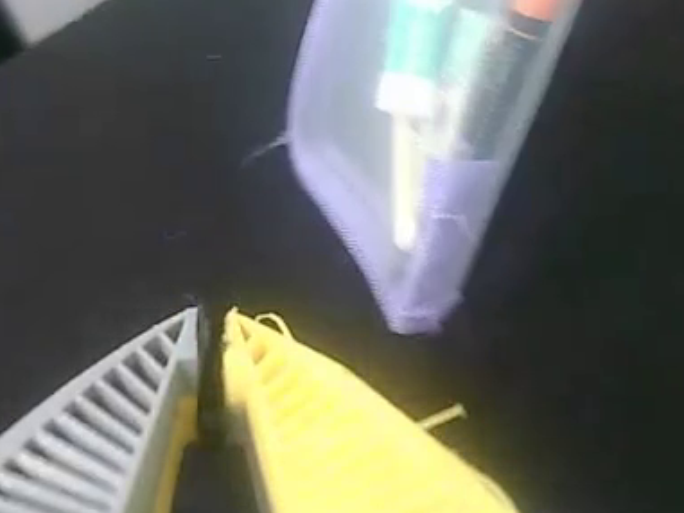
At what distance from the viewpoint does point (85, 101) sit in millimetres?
439

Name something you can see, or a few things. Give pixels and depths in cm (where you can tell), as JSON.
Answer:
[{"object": "pouch", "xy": [447, 237]}, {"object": "worktop", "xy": [9, 230], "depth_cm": 37.8}]

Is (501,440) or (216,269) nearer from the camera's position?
(501,440)

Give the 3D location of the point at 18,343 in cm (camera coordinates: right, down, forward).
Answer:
(-13.1, 3.5, 32.9)

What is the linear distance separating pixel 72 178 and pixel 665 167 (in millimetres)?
267

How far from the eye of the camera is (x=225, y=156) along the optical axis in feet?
1.25

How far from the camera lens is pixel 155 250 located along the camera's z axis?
0.35 metres

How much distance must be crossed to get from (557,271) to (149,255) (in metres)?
0.17

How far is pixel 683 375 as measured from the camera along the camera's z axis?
0.26m

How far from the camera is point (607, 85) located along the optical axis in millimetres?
359

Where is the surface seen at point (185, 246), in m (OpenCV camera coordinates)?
(-0.067, -0.004, 0.346)

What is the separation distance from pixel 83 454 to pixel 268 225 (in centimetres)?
25.3

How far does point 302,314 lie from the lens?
30.9 cm

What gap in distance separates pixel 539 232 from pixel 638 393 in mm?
73

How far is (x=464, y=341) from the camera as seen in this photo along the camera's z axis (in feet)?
0.95

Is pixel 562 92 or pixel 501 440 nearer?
pixel 501 440

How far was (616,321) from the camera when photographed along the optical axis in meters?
0.28
